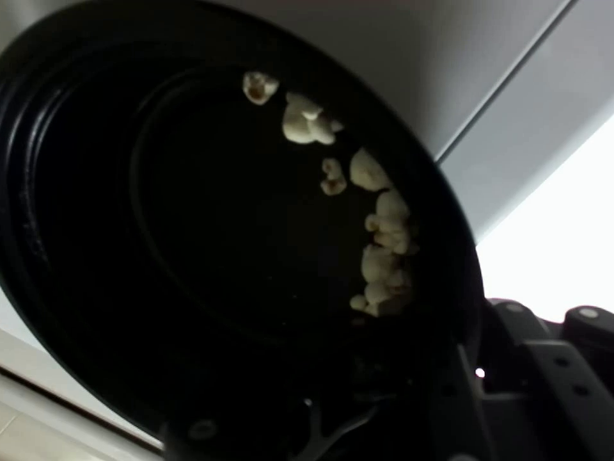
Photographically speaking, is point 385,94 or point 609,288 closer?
point 385,94

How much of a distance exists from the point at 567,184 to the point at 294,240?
14.64 inches

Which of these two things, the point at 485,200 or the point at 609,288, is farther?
the point at 609,288

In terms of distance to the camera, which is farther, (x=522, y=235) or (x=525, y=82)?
(x=522, y=235)

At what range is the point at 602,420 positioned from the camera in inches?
2.97

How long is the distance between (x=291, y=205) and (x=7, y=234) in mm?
108

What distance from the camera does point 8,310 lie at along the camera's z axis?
30.3 cm

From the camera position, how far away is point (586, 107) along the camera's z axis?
0.490 ft

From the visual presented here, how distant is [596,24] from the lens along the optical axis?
0.137 m

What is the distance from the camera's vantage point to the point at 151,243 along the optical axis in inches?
8.65

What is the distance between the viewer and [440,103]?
0.525 feet

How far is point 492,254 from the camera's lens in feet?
1.676

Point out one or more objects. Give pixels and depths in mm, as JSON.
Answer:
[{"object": "black bowl", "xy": [223, 218], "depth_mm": 202}]

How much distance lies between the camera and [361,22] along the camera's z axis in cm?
15.4

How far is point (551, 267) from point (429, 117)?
1.361 ft

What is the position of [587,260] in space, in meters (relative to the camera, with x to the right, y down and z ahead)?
(0.304, 0.032, 0.488)

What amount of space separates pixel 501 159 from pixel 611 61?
0.146 feet

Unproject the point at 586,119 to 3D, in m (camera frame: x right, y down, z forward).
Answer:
(0.094, -0.037, 0.152)
